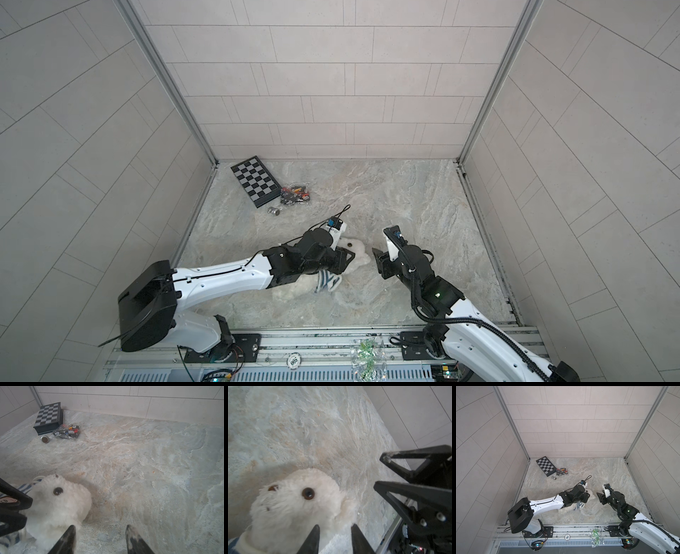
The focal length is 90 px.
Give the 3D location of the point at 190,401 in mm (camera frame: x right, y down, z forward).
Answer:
(303, -251, 444)

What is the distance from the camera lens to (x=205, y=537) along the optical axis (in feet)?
0.699

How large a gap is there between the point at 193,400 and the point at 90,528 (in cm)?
57.2

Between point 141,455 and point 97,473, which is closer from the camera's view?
point 97,473

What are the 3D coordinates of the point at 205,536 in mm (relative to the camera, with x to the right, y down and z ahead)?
(187, 127, 213)

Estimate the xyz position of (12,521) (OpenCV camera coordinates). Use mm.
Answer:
(-103, 50, 81)

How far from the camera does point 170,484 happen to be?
28.4 centimetres

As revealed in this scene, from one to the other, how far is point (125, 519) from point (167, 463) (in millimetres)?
219

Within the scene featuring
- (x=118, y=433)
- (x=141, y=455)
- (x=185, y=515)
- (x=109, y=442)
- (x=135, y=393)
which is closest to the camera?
(x=185, y=515)

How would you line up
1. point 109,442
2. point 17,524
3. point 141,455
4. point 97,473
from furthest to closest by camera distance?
1. point 109,442
2. point 141,455
3. point 97,473
4. point 17,524

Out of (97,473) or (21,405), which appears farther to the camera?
(21,405)

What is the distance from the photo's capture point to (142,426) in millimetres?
459

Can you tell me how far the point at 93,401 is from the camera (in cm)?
55.2

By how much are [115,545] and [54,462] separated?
1.029ft

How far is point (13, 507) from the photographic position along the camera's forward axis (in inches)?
4.13

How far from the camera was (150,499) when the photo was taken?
256mm

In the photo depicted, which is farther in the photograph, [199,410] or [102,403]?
[102,403]

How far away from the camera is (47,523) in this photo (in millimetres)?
127

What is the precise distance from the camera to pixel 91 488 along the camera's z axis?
27.0 cm

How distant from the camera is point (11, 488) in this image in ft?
0.339

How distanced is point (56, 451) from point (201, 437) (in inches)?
21.74

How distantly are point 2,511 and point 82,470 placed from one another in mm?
237

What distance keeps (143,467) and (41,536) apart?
0.298 metres
